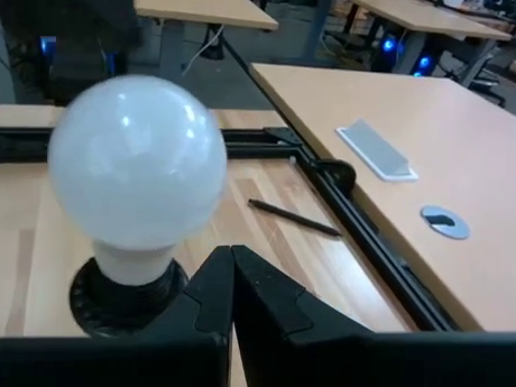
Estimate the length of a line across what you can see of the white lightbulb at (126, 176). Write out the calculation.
Physical size ≈ 5.3 cm
Edge pixels: (82, 227), (195, 98)
Size in pixels = √((195 − 82)² + (227 − 98)²) = 171 px
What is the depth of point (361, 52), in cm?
349.5
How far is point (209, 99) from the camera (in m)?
2.44
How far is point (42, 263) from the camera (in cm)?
40.4
